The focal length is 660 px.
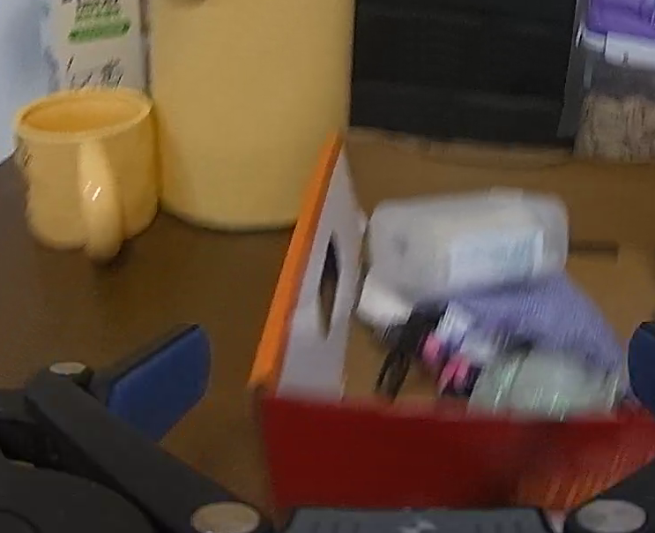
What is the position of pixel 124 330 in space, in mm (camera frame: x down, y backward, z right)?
(36, -341, -108)

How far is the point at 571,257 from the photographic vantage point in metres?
0.406

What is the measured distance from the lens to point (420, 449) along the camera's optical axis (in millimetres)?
208

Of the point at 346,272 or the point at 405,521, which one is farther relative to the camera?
the point at 346,272

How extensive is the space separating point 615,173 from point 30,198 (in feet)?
1.225

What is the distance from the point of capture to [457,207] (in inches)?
12.64

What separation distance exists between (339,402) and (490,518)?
139 millimetres

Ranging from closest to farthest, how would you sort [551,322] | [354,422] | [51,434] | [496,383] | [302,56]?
1. [51,434]
2. [354,422]
3. [496,383]
4. [551,322]
5. [302,56]

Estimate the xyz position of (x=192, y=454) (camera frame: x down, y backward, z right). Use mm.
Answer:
(81, -271, -59)

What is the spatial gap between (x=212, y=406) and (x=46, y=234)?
188 mm

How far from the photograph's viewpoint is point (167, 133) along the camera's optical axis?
1.366 feet

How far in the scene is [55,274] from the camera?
1.251ft

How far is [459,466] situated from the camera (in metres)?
0.212

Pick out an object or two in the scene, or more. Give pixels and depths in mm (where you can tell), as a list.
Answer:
- yellow thermos (249, 9): 361 mm
- yellow mug (86, 168): 354 mm
- clear plastic container (470, 240)
- purple cloth (540, 313): 282 mm
- orange cardboard box (443, 437): 203 mm

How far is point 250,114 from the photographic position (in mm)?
396

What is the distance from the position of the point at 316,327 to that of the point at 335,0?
221 mm

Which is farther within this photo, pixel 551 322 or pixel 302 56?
pixel 302 56

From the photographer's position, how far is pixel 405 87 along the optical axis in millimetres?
515
